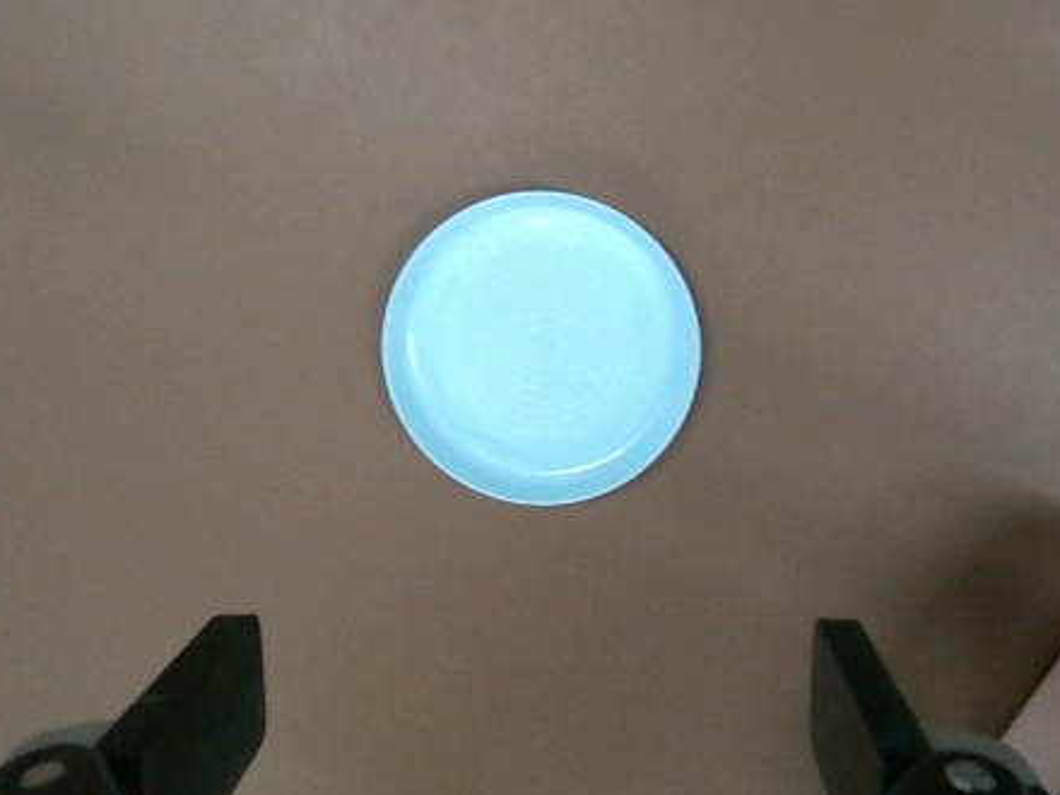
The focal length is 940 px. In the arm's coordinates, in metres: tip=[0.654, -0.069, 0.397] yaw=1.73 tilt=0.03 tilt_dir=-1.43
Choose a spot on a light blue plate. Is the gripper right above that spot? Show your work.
Light blue plate: pixel (543, 326)
Where the gripper would land: (598, 365)
Gap right in the image ~ -0.033 m
Gap up in the image ~ 0.023 m
Image right, in the arm's axes = (cos(yaw), sin(yaw)) = (cos(1.73), sin(1.73)) = (-0.159, 0.987)
Image up, in the arm's axes = (-sin(yaw), cos(yaw)) = (-0.987, -0.159)
Move = gap right * image right + gap up * image up = -0.033 * (-0.159, 0.987) + 0.023 * (-0.987, -0.159) = (-0.017, -0.036) m
Target = tip + move = (0.654, -0.069) + (-0.017, -0.036) = (0.637, -0.105) m
Distance to move = sqrt((-0.017)**2 + (-0.036)**2) = 0.040 m
Lined up (within 0.02 m)? 0.040 >= 0.02, so no
